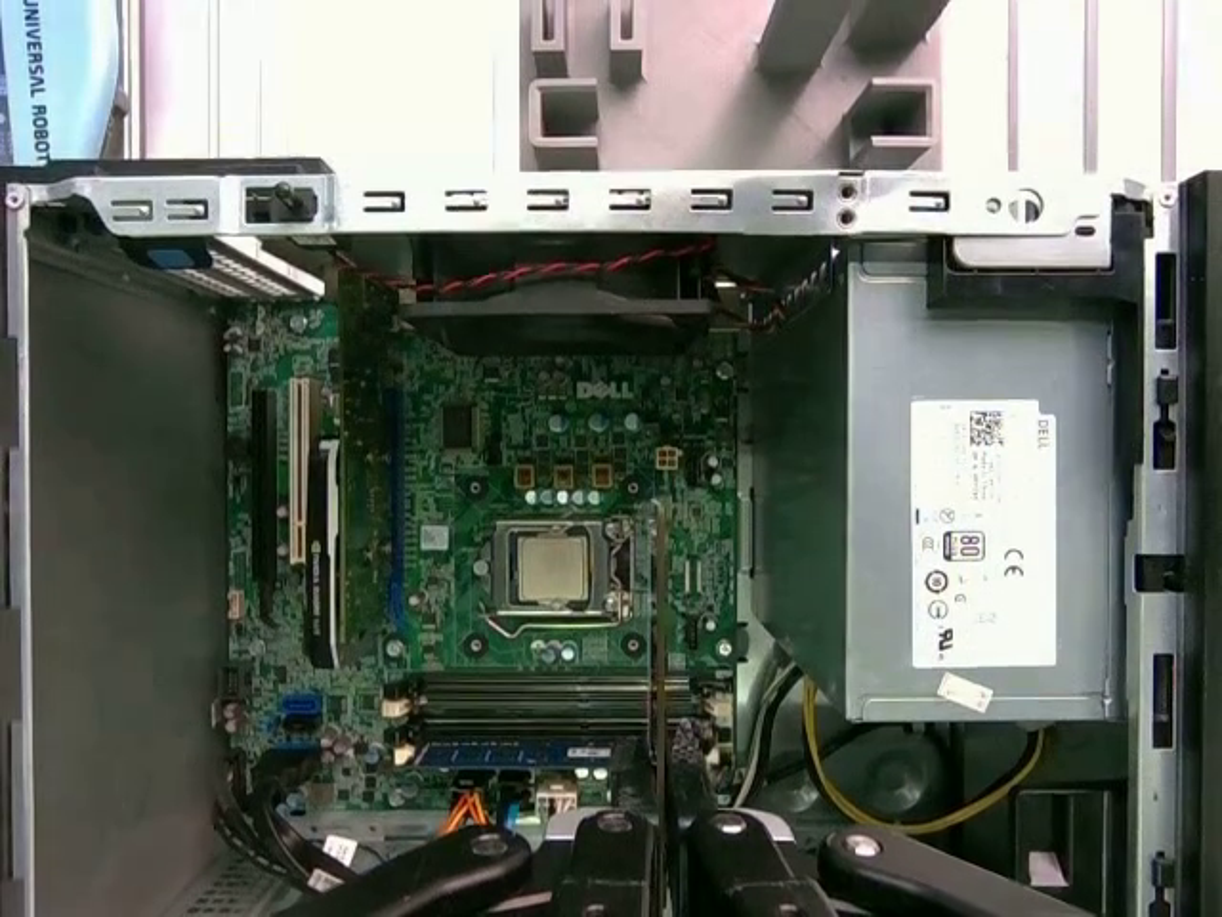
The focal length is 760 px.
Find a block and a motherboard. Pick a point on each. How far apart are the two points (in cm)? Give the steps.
Block: pixel (562, 106), depth: about 33.8 cm
Motherboard: pixel (447, 539), depth: about 35.9 cm
Offset across the image: about 20.4 cm
Depth offset = 35.9 - 33.8 = 2.1 cm
Distance = sqrt(offset across the image^2 + depth offset^2) = sqrt(20.4^2 + 2.1^2) = 20.5 cm
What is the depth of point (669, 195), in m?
0.203
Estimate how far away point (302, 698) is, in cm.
35.3
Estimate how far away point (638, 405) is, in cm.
35.9
